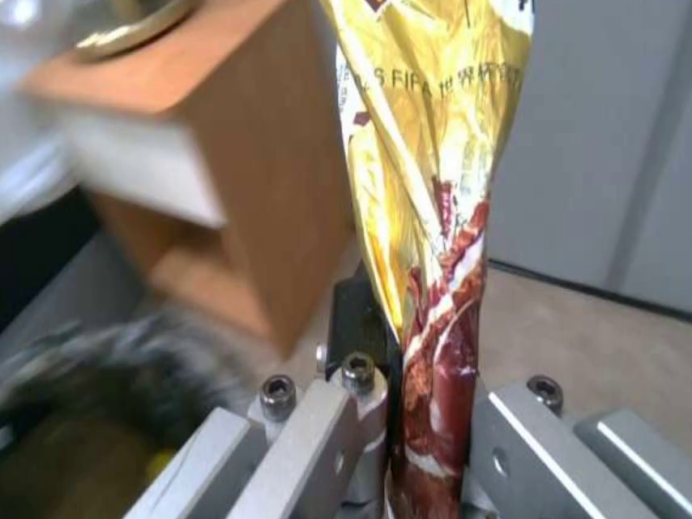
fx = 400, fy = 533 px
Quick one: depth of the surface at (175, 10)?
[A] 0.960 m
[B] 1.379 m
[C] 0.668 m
C
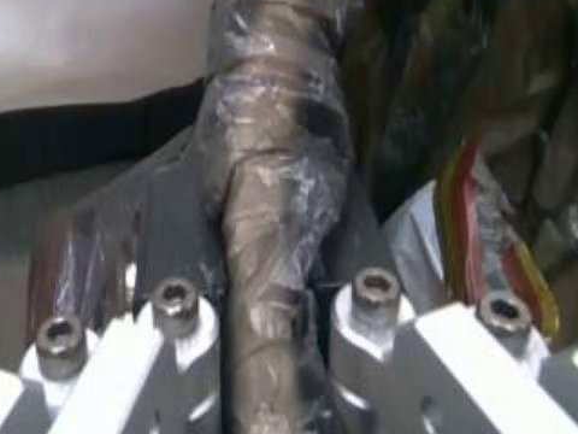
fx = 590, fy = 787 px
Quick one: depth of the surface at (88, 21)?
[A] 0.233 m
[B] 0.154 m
A
